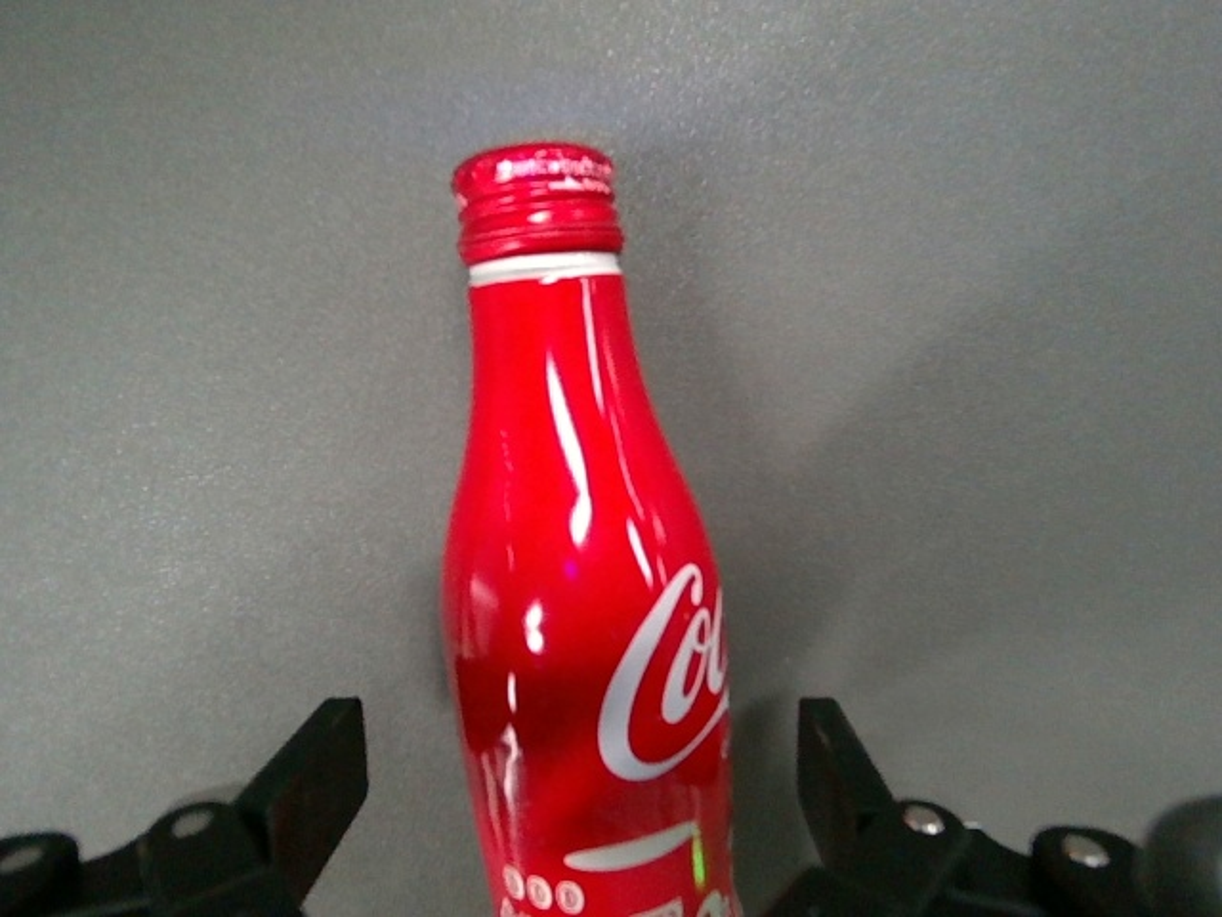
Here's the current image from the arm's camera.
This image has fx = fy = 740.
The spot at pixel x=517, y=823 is 2 inches above the table.
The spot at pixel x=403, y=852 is 0 inches above the table.
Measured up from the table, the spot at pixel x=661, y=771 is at 2 inches.
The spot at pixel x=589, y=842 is 2 inches above the table.
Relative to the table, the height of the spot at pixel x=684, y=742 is 2 inches.
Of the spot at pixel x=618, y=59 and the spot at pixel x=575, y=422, the spot at pixel x=575, y=422 is higher.
